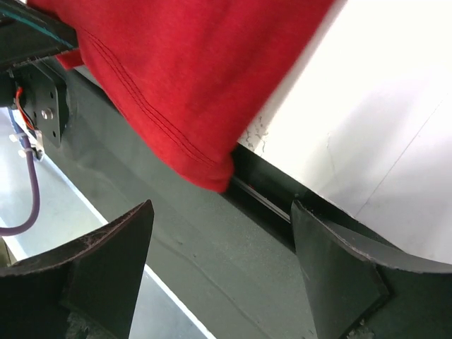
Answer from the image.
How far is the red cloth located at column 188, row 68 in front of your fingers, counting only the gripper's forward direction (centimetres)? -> Around 4.0 centimetres to go.
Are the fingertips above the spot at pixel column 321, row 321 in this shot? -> Yes.
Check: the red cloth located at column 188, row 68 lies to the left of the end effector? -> Yes.
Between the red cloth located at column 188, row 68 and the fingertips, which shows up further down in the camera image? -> The fingertips are further down in the camera image.
